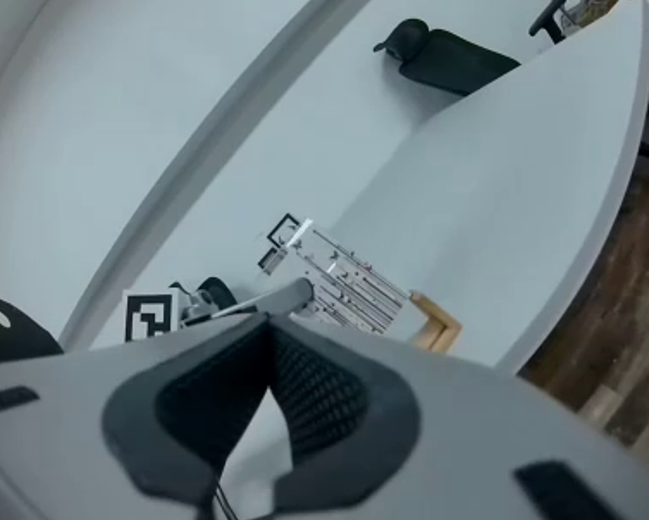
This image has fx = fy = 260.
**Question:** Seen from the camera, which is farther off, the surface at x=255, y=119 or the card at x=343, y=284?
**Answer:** The more distant is the surface at x=255, y=119.

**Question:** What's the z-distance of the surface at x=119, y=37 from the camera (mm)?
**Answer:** Close to 685 millimetres.

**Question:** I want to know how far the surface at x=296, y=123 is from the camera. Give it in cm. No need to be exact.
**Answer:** It's 100 centimetres away.

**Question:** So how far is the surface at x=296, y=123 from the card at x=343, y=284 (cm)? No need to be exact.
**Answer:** Around 96 centimetres.

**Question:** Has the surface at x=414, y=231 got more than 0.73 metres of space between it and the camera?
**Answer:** No

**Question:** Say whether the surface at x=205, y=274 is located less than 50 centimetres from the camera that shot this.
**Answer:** No

